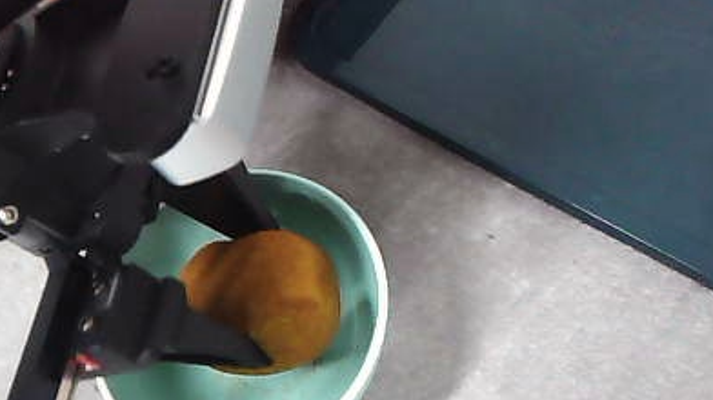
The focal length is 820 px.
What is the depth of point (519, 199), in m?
0.348
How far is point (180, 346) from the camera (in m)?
0.258
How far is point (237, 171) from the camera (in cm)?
28.4
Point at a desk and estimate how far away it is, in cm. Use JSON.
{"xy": [513, 379], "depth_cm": 32.2}
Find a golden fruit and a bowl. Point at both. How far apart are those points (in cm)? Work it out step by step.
Golden fruit: at (264, 300), depth ≈ 29.0 cm
Bowl: at (355, 368), depth ≈ 30.4 cm
Difference in the image plane ≈ 4.2 cm
Depth difference = 30.4 - 29.0 = 1.4 cm
Distance = √(difference in the image plane² + depth difference²) = √(4.2² + 1.4²) = 4.4 cm
